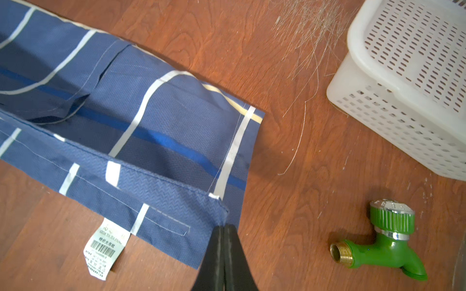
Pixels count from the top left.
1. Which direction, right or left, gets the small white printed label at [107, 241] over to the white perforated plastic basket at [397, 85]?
Right
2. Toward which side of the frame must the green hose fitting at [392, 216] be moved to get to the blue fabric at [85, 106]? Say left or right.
Left
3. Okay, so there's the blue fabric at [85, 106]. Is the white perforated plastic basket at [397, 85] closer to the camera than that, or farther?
Closer
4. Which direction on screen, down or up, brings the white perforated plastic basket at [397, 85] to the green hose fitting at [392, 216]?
Down
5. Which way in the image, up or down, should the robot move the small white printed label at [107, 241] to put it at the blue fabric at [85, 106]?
Up
